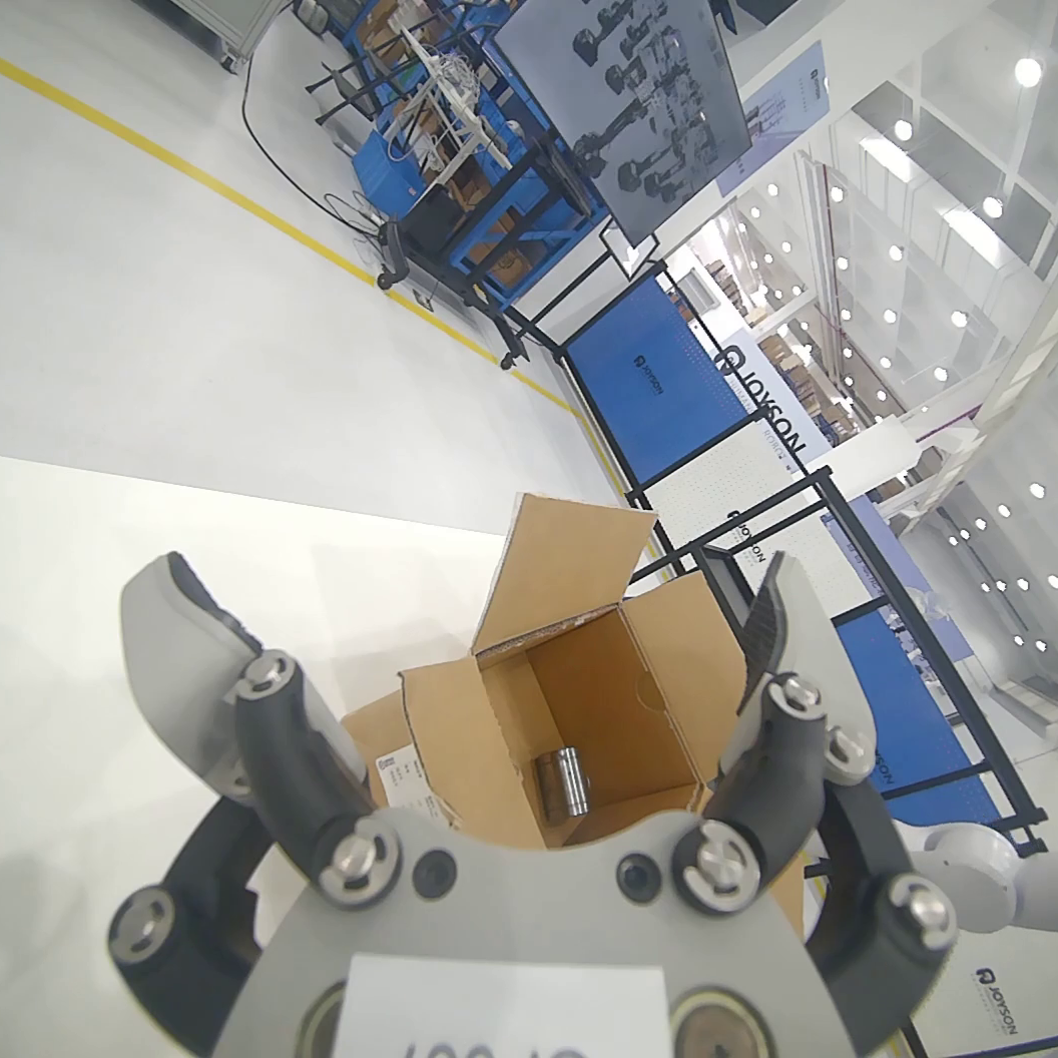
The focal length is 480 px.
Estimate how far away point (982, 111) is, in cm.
320.9
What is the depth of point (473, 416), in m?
2.415
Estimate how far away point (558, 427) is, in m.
3.328
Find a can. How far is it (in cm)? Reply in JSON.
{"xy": [561, 785], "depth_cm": 53.8}
